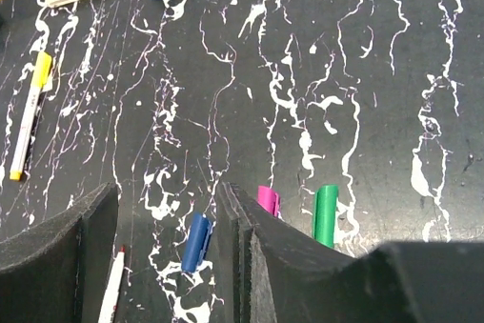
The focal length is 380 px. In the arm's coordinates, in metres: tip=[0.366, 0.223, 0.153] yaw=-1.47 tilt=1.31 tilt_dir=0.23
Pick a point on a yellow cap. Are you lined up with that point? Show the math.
Yellow cap: at (45, 60)
Spot straight below the gripper: (252, 238)
Error right in the image ≈ -0.206 m
Error up in the image ≈ 0.202 m
Image right, in the arm's axes = (cos(yaw), sin(yaw)) = (cos(-1.47), sin(-1.47)) = (0.101, -0.995)
Image up, in the arm's axes = (-sin(yaw), cos(yaw)) = (0.995, 0.101)
Move = error right × image right + error up × image up = -0.206 × (0.101, -0.995) + 0.202 × (0.995, 0.101) = (0.180, 0.225) m
New position = tip + move = (0.366, 0.223) + (0.180, 0.225) = (0.546, 0.448) m
Distance to move = √(0.180² + 0.225²) = 0.288 m
Lined up (within 0.02 m)? 0.288 ≥ 0.02, so no
